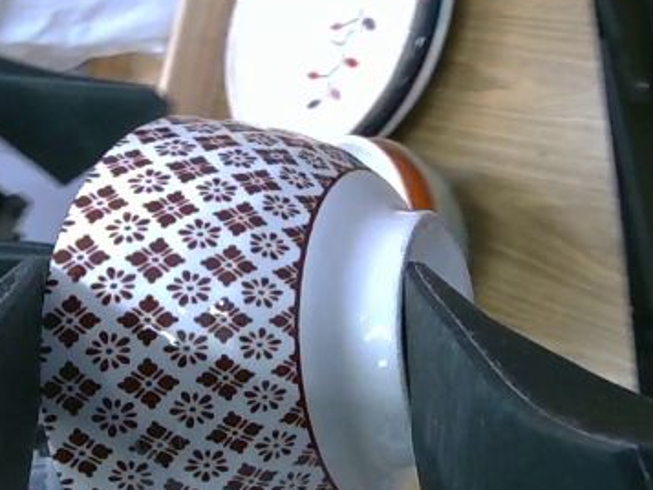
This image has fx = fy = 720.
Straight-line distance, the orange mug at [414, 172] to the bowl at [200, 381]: 25.1 cm.
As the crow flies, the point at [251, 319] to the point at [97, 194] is 4.3 cm.
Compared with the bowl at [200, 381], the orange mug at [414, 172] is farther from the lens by 23.5 cm.
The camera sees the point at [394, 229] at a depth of 15.1 cm.
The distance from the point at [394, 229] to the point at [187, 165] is 4.5 cm.
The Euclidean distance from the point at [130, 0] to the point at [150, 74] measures 12.9 cm.
